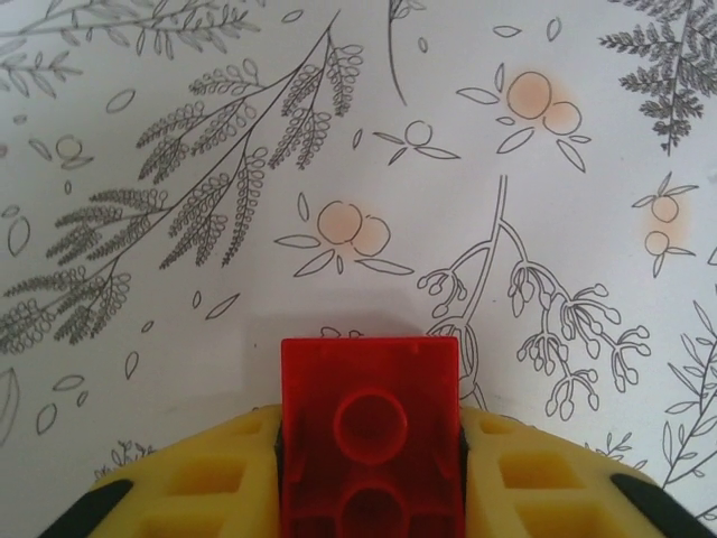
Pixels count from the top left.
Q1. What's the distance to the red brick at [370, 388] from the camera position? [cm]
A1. approx. 7.7 cm

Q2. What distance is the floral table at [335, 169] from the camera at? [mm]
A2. approx. 105 mm

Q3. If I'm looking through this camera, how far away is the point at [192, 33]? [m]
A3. approx. 0.108 m

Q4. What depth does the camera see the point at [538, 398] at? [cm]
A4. approx. 10.0 cm

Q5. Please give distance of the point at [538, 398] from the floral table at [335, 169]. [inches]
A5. approx. 2.8 in

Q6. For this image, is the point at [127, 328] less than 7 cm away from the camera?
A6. no

